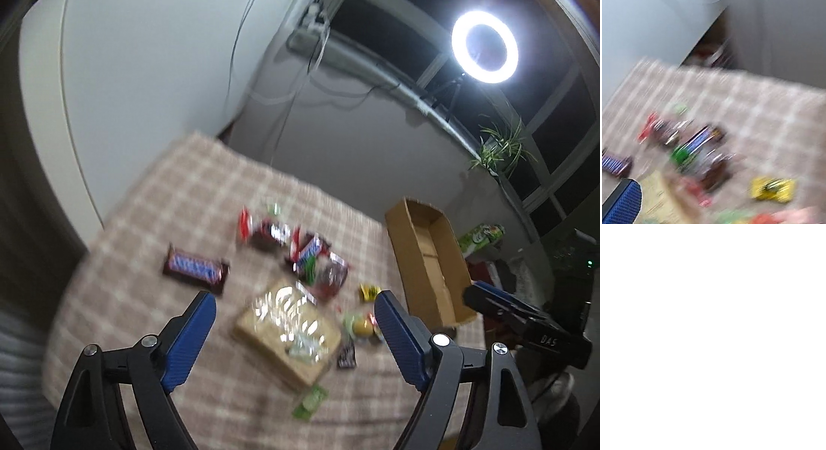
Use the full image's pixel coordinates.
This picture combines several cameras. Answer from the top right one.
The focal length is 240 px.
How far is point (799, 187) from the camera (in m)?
0.266
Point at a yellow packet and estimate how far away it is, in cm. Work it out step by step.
Location: (773, 189)
Endpoints: (749, 188), (794, 192)
Size in pixels = √((794 − 749)² + (192 − 188)²) = 45 px
Physical size ≈ 5.2 cm
Depth = focal length × physical size ÷ size in pixels = 240 × 5.2 ÷ 45 = 27.7 cm
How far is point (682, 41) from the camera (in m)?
0.636
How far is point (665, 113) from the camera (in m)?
0.384
